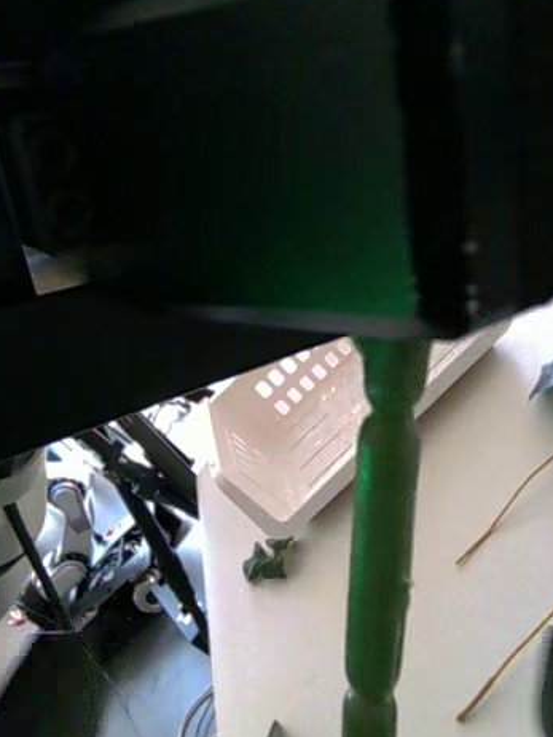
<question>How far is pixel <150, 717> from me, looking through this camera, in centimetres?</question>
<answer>It's roughly 201.9 cm from the lens.</answer>
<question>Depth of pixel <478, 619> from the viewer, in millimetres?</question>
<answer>474 mm, roughly.</answer>
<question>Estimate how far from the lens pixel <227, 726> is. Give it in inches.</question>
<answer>Roughly 23.4 in from the viewpoint.</answer>
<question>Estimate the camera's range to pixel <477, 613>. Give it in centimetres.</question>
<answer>Looks like 47.7 cm.</answer>
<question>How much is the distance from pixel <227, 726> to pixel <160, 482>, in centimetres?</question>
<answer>I get 59.2 cm.</answer>
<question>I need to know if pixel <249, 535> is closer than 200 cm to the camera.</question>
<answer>Yes.</answer>
